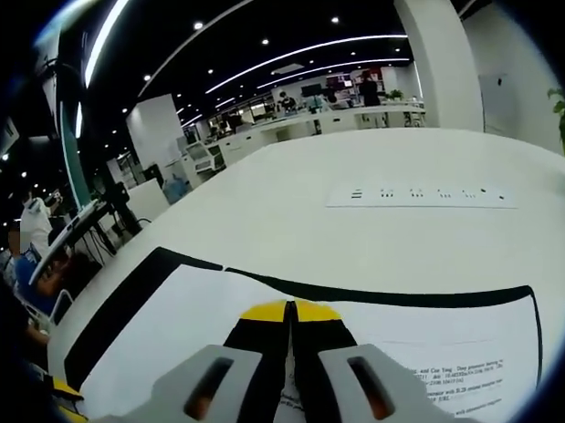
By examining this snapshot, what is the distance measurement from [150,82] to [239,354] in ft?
14.766

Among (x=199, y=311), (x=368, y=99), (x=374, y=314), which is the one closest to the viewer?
(x=374, y=314)

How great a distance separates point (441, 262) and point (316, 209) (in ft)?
0.530

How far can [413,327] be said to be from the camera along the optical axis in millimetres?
76

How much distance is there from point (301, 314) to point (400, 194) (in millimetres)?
206

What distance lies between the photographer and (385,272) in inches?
5.11

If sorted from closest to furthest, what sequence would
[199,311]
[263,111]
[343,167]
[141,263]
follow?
[199,311], [141,263], [343,167], [263,111]

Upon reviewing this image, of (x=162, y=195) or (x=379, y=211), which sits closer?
(x=379, y=211)

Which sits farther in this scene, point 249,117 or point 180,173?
point 249,117

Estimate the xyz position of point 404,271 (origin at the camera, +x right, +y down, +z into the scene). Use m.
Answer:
(0.095, 0.046, 0.123)

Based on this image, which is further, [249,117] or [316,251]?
[249,117]

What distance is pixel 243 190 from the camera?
1.273 feet

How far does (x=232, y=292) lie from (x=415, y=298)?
14.5cm

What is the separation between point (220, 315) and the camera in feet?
0.425

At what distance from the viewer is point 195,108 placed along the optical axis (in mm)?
4841

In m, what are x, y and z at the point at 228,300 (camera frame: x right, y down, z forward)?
(-0.045, 0.073, 0.143)

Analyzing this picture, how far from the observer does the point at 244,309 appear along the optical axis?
0.129 metres

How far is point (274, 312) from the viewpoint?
0.286 ft

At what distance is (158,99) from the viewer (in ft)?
11.003

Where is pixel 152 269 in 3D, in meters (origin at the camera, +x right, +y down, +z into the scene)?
(-0.189, 0.082, 0.225)

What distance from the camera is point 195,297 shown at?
15.6 centimetres

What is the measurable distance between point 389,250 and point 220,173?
595 millimetres

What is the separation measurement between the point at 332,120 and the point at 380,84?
4922mm
